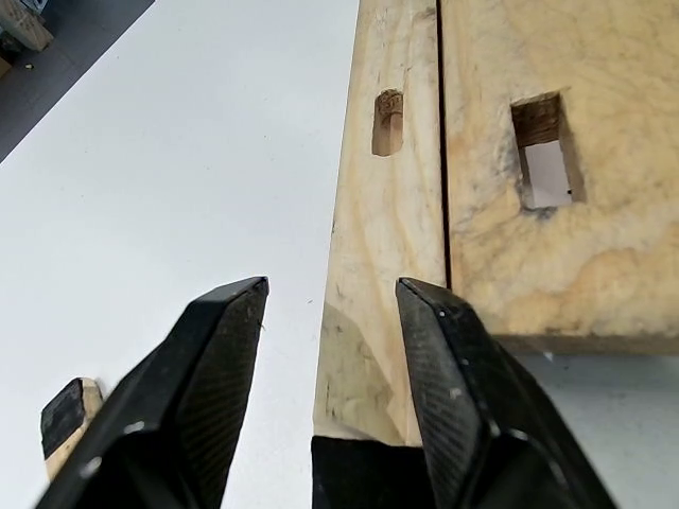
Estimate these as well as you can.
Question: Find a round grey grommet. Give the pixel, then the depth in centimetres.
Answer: No round grey grommet in view, so I can't say.

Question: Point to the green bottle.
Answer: I can't spot any green bottle.

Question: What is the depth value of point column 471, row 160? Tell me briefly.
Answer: Maybe 10.1 cm.

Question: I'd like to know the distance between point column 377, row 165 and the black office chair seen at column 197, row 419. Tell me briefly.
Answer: No black office chair in view, so I can't say.

